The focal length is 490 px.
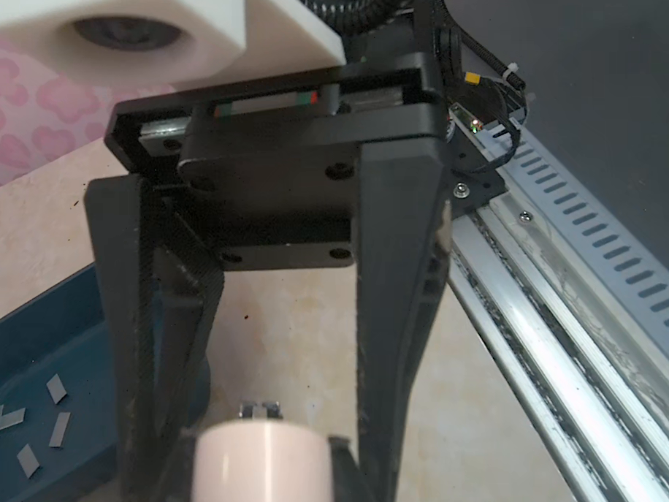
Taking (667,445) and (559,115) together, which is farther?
(559,115)

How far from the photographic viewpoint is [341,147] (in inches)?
4.76

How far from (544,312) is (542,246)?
5.1 cm

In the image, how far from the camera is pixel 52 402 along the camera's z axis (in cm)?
43.8

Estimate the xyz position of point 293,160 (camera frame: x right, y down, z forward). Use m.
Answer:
(-0.011, -0.023, 0.127)

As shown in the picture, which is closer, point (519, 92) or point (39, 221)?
point (519, 92)

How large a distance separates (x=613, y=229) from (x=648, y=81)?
161 mm

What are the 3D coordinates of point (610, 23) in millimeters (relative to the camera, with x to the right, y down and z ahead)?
(277, -221, 528)

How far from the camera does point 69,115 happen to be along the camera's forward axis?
68.5 centimetres

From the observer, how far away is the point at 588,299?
38.9 centimetres

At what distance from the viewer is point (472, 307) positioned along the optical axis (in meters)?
0.407

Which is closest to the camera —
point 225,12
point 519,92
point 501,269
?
point 225,12

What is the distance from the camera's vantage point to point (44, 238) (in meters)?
0.571

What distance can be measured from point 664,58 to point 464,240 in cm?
25.3

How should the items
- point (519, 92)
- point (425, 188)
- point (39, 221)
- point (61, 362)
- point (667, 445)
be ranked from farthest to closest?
point (39, 221) → point (519, 92) → point (61, 362) → point (667, 445) → point (425, 188)

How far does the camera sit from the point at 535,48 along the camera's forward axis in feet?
1.752

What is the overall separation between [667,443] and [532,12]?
42.4 cm

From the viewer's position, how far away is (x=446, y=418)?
36.9 cm

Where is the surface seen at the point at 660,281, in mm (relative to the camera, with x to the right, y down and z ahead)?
(221, 16, 385)

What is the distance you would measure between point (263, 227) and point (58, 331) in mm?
385

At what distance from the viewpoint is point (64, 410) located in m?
0.432

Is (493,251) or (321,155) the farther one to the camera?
(493,251)

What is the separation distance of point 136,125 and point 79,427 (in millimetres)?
367
